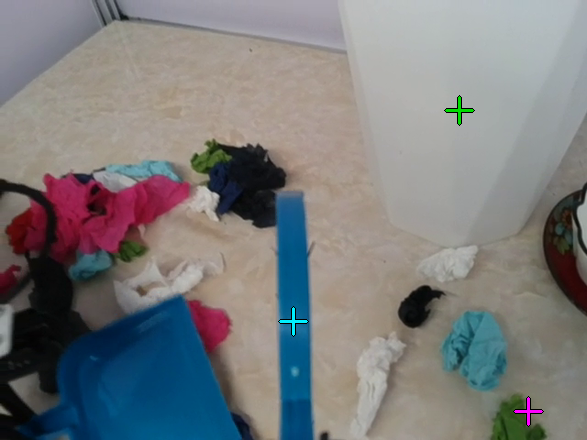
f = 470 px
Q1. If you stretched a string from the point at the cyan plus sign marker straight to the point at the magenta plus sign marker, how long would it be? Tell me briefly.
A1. Best guess: 279 mm.

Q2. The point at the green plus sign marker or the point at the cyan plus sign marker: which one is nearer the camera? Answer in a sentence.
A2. The closer one is the point at the cyan plus sign marker.

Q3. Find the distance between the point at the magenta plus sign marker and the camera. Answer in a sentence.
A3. The depth is 297 mm.

